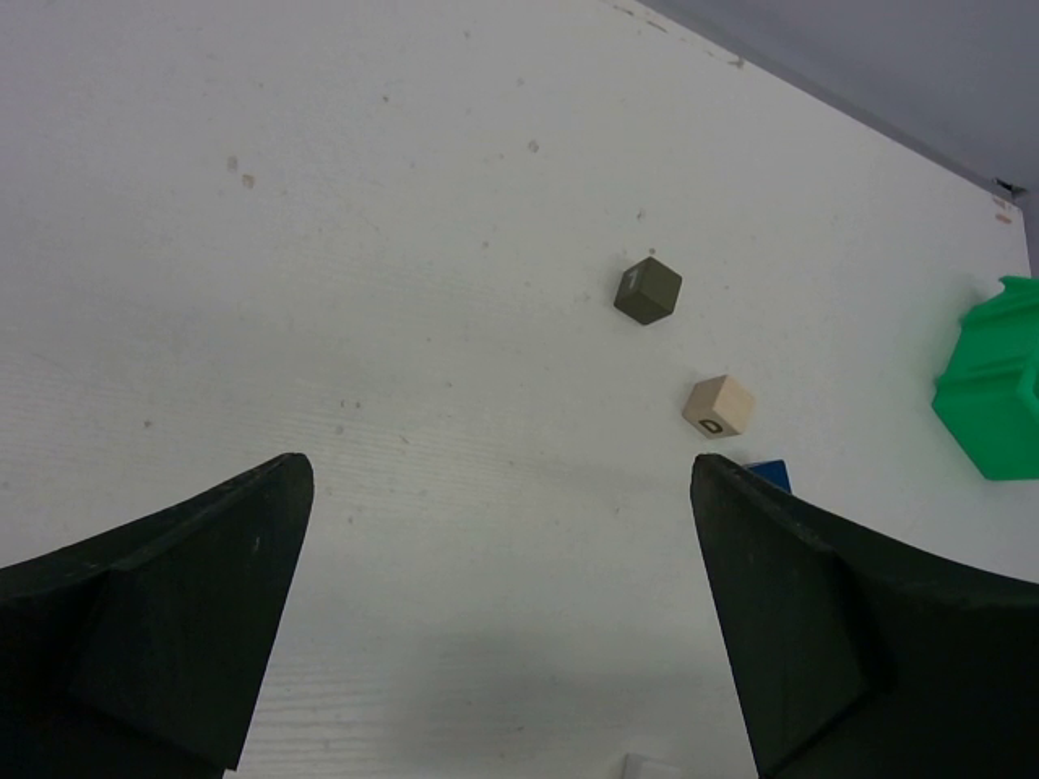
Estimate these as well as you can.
Find the true width of the beige cube at 719,406. (in cm) A rough figure will do.
Answer:
~4cm
Measure the beige cube at 719,406 to the dark cube at 646,296, straight line. (in cm) A rough figure will do.
Answer:
~9cm
Let's figure out how wide the dark cube at 646,296 is. (in cm) A rough figure will do.
Answer:
~4cm
